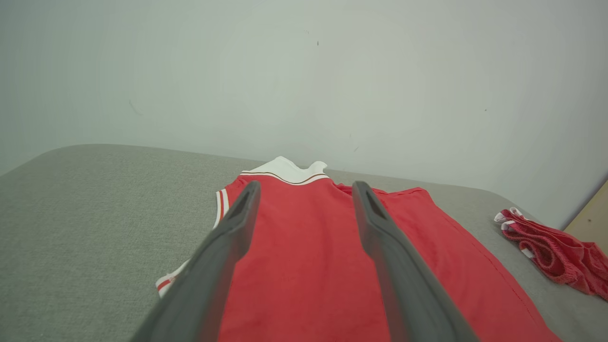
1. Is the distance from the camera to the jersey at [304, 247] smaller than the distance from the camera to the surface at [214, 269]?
No
